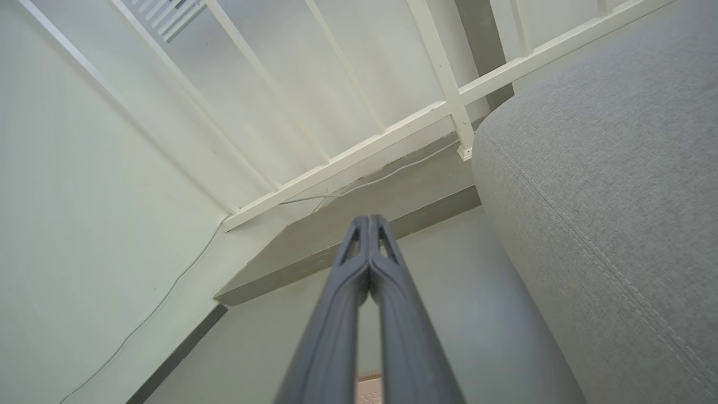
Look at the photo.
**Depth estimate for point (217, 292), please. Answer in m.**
about 0.971 m

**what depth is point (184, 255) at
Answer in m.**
about 0.888 m

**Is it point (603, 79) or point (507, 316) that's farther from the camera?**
point (507, 316)

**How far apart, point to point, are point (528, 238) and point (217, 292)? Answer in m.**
about 1.011 m

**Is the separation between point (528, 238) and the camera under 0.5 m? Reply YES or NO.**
YES

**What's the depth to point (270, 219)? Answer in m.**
about 1.055 m

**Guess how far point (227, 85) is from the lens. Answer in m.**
about 0.910 m

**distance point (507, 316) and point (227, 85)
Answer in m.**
about 1.025 m

